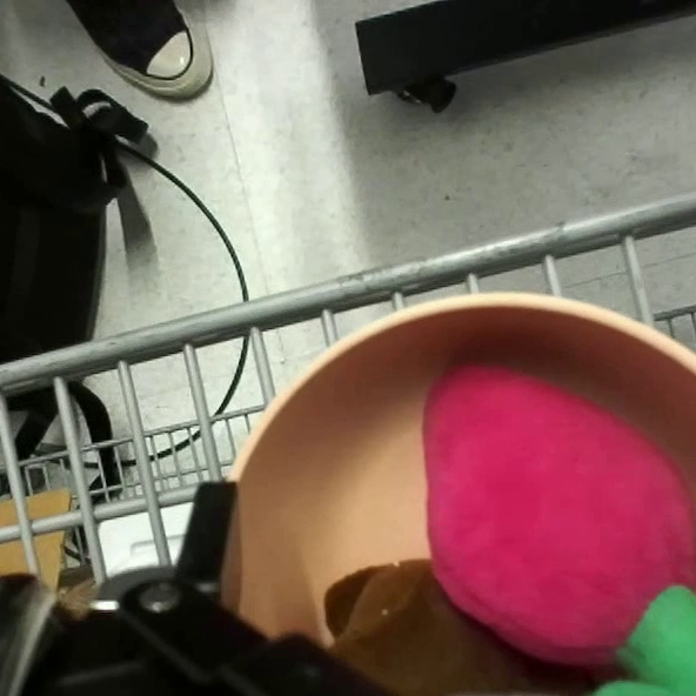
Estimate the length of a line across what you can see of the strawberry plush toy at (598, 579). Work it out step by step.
Physical span ≈ 4.7 cm
Endpoints: (544, 658), (675, 468)
Span in pixels = √((675 - 544)² + (658 - 468)²) = 231 px
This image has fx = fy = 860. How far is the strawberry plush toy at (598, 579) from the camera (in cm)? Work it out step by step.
Depth = focal length · physical span / span in pixels = 860 · 4.7 / 231 = 17.5 cm
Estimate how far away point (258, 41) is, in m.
0.954
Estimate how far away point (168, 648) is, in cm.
10.4
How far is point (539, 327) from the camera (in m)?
0.173
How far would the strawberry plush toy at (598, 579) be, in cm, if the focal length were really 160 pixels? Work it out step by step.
Depth = focal length · physical span / span in pixels = 160 · 4.7 / 231 = 3.3 cm
